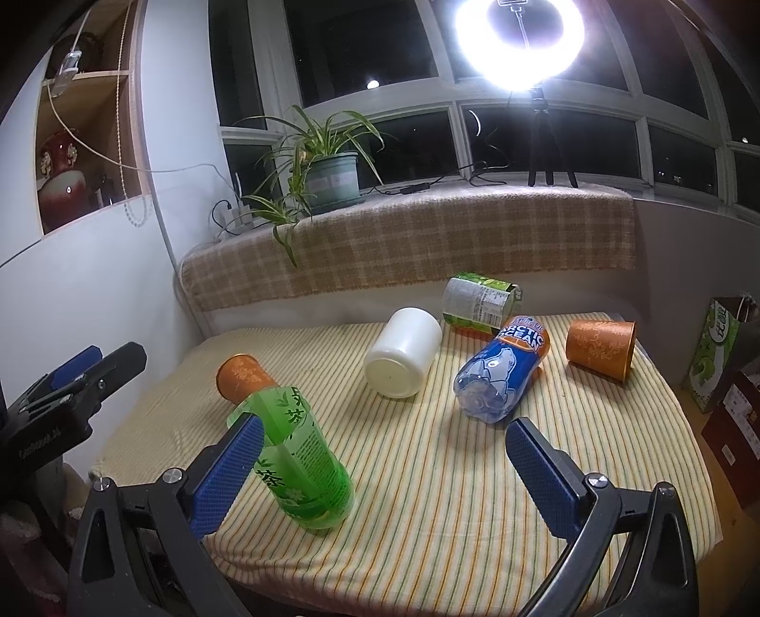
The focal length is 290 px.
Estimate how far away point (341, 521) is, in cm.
21.0
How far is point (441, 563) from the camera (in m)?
0.162
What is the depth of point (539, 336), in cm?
29.7
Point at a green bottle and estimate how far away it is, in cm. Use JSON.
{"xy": [299, 453], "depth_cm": 16.8}
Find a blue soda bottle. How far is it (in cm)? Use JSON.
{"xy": [501, 375], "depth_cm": 25.0}
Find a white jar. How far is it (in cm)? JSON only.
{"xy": [404, 351], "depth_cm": 30.8}
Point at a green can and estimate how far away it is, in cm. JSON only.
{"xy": [480, 299], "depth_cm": 37.3}
